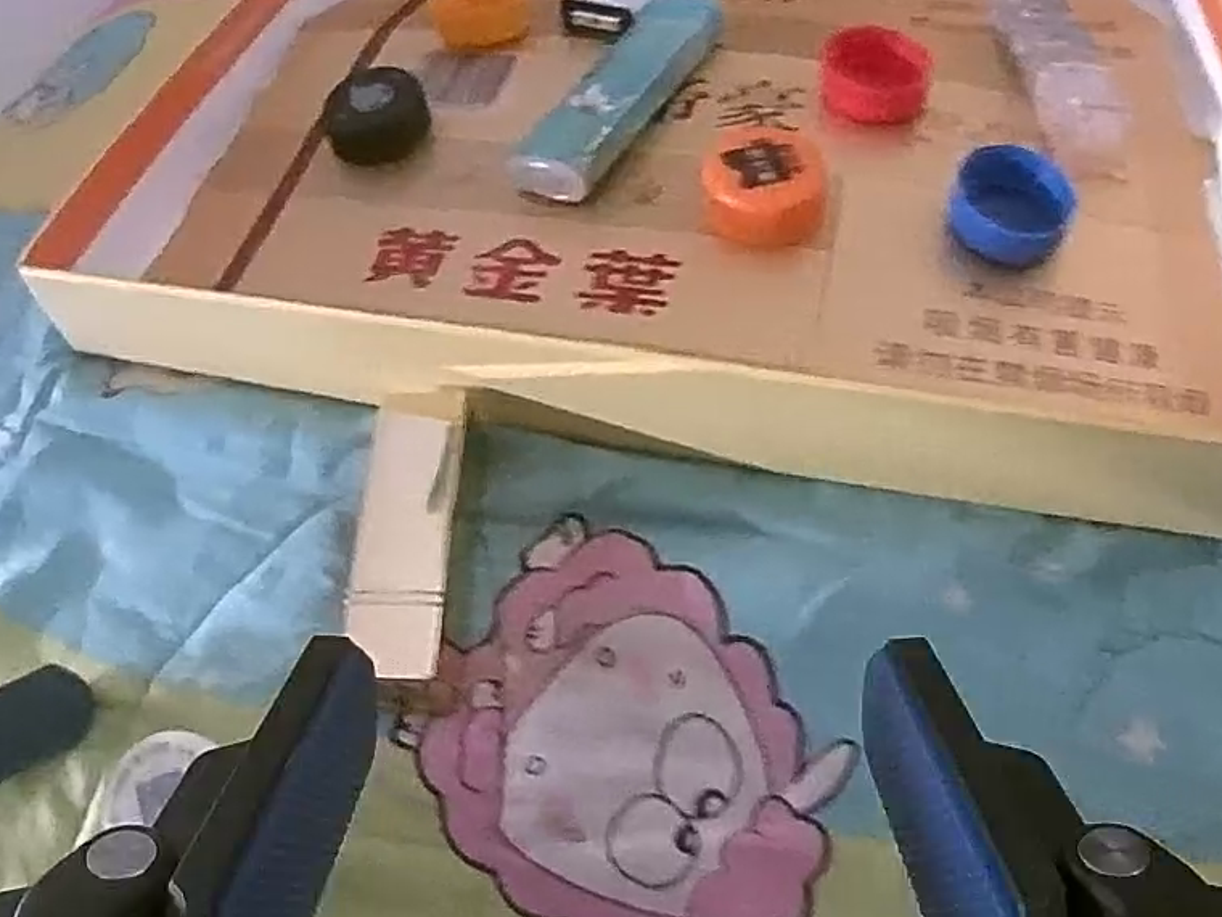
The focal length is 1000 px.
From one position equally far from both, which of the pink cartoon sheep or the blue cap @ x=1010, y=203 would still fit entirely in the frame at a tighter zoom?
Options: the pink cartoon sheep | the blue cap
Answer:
the blue cap
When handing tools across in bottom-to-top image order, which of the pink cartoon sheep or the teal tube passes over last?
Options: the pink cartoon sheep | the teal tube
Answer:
the teal tube
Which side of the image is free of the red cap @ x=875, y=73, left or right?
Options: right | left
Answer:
left
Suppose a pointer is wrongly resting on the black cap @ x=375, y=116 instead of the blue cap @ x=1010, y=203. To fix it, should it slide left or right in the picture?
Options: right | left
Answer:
right
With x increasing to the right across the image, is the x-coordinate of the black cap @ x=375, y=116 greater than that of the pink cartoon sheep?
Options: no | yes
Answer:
no
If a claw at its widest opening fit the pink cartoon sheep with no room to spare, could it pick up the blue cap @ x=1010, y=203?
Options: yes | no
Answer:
yes
